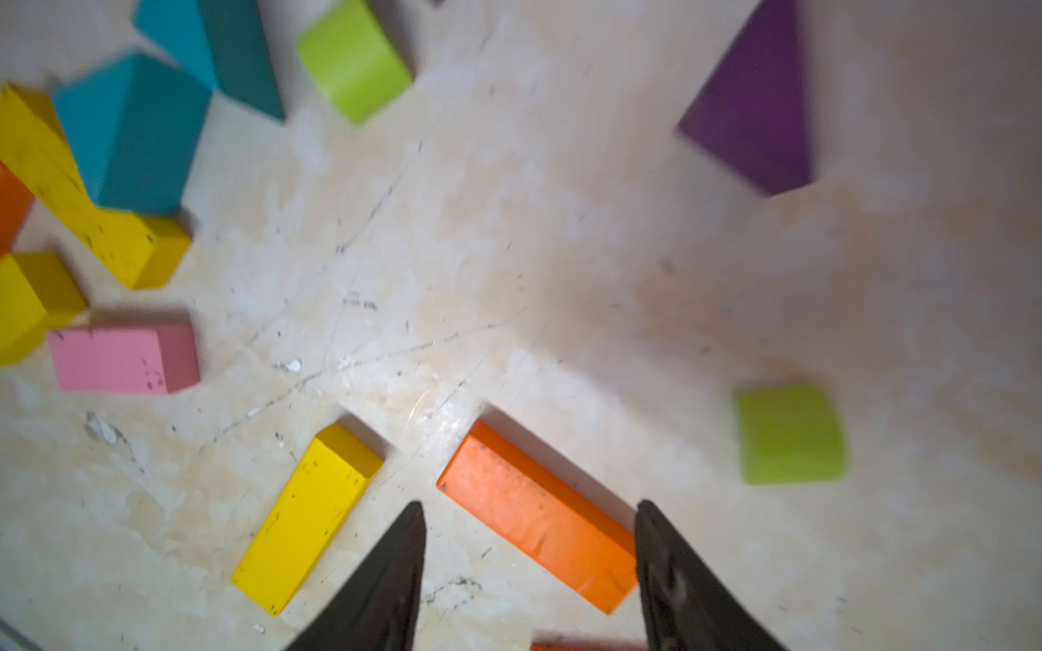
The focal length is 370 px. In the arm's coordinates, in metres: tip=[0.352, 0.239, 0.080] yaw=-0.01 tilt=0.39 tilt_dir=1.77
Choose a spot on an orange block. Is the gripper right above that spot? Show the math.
Orange block: pixel (529, 507)
Where the gripper would land: (536, 434)
Gap right in the image ≈ -0.002 m
Gap up in the image ≈ -0.024 m
Image right, in the arm's axes = (cos(yaw), sin(yaw)) = (cos(-0.01), sin(-0.01)) = (1.000, -0.010)
Image up, in the arm's axes = (-sin(yaw), cos(yaw)) = (0.010, 1.000)
Move = gap right × image right + gap up × image up = -0.002 × (1.000, -0.010) + (-0.024) × (0.010, 1.000) = (-0.002, -0.024) m
Target = tip + move = (0.352, 0.239) + (-0.002, -0.024) = (0.350, 0.215) m
Distance to move = √((-0.002)² + (-0.024)²) = 0.024 m
Lined up (within 0.02 m)? 0.024 ≥ 0.02, so no
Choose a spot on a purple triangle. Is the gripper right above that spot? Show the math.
Purple triangle: pixel (747, 114)
Where the gripper would land: (536, 434)
Gap right in the image ≈ 0.063 m
Gap up in the image ≈ 0.107 m
Image right, in the arm's axes = (cos(yaw), sin(yaw)) = (cos(-0.01), sin(-0.01)) = (1.000, -0.010)
Image up, in the arm's axes = (-sin(yaw), cos(yaw)) = (0.010, 1.000)
Move = gap right × image right + gap up × image up = 0.063 × (1.000, -0.010) + 0.107 × (0.010, 1.000) = (0.064, 0.106) m
Target = tip + move = (0.352, 0.239) + (0.064, 0.106) = (0.416, 0.345) m
Distance to move = √(0.064² + 0.106²) = 0.124 m
Lined up (within 0.02 m)? 0.124 ≥ 0.02, so no
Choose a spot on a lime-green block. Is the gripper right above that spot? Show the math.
Lime-green block: pixel (353, 62)
Where the gripper would land: (536, 434)
Gap right in the image ≈ -0.065 m
Gap up in the image ≈ 0.134 m
Image right, in the arm's axes = (cos(yaw), sin(yaw)) = (cos(-0.01), sin(-0.01)) = (1.000, -0.010)
Image up, in the arm's axes = (-sin(yaw), cos(yaw)) = (0.010, 1.000)
Move = gap right × image right + gap up × image up = -0.065 × (1.000, -0.010) + 0.134 × (0.010, 1.000) = (-0.064, 0.135) m
Target = tip + move = (0.352, 0.239) + (-0.064, 0.135) = (0.288, 0.374) m
Distance to move = √((-0.064)² + 0.135²) = 0.149 m
Lined up (within 0.02 m)? 0.149 ≥ 0.02, so no
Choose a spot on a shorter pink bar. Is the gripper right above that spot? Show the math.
Shorter pink bar: pixel (106, 360)
Where the gripper would land: (536, 434)
Gap right in the image ≈ -0.195 m
Gap up in the image ≈ 0.028 m
Image right, in the arm's axes = (cos(yaw), sin(yaw)) = (cos(-0.01), sin(-0.01)) = (1.000, -0.010)
Image up, in the arm's axes = (-sin(yaw), cos(yaw)) = (0.010, 1.000)
Move = gap right × image right + gap up × image up = -0.195 × (1.000, -0.010) + 0.028 × (0.010, 1.000) = (-0.195, 0.030) m
Target = tip + move = (0.352, 0.239) + (-0.195, 0.030) = (0.157, 0.269) m
Distance to move = √((-0.195)² + 0.030²) = 0.197 m
Lined up (within 0.02 m)? 0.197 ≥ 0.02, so no
